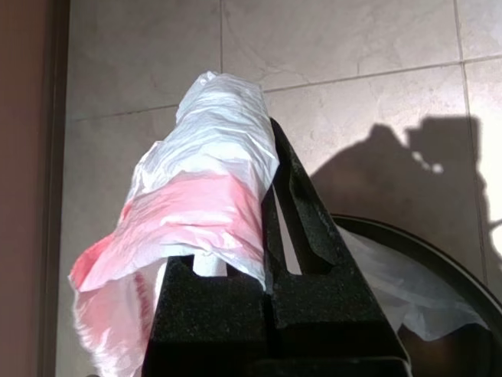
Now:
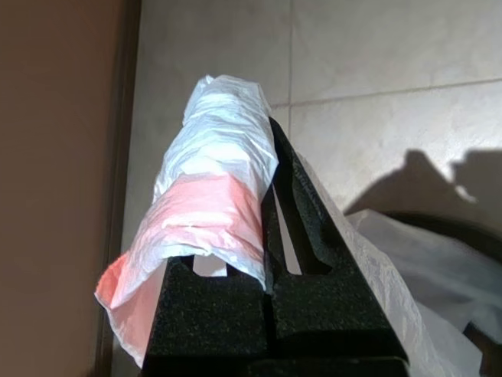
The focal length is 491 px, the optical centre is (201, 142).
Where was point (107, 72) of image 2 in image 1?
[36, 69]
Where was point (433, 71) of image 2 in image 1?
[359, 60]
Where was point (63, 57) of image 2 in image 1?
out of view
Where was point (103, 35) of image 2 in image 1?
[29, 31]
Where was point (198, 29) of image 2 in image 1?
[129, 22]
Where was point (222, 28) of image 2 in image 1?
[152, 21]
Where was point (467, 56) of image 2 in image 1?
[391, 44]
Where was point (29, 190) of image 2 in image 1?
out of view
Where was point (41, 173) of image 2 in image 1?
out of view
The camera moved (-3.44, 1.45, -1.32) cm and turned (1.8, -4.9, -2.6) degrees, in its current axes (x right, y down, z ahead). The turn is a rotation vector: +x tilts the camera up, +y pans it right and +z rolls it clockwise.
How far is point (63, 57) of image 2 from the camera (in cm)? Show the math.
In image 1: out of view, so can't triangulate
Estimated depth ≈ 72.8 cm
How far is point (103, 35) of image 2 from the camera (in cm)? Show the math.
In image 1: (29, 31)
Lens distortion: small
Corrected for the turn = (29, 31) rotated by (-1.8, 4.9, 2.6) degrees = (80, 43)
Disparity in x = 80 − 103 = -23 px
Pixels from centre = 80 − 201 = -121 px
Depth = (focal length × move right − pixels from centre × move ahead) / disparity = (491 × (-3.44) − (-121) × (-1.32)) / (-23) = (-1689.04 − 159.72) / (-23) = -1848.76 / (-23) = 80.4 cm
